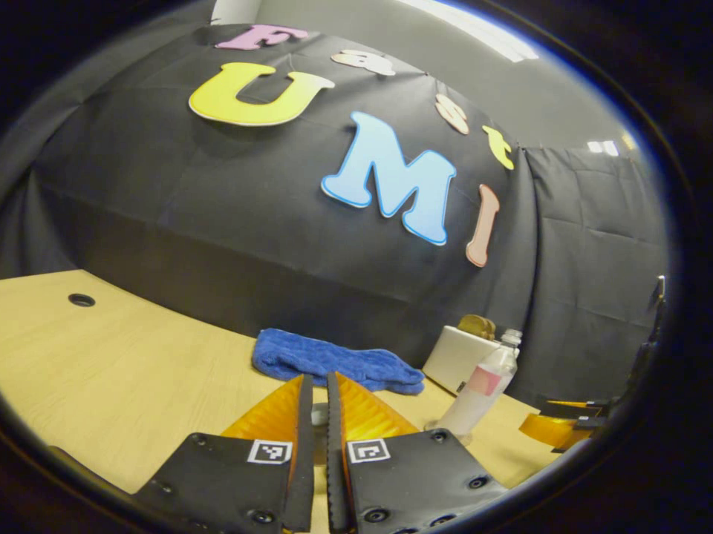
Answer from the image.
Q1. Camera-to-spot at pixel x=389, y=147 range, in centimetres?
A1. About 57.2 centimetres from the camera.

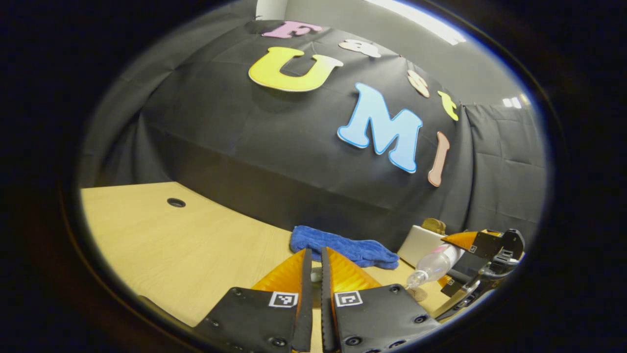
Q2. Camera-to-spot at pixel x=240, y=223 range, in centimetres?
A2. About 39.7 centimetres from the camera.

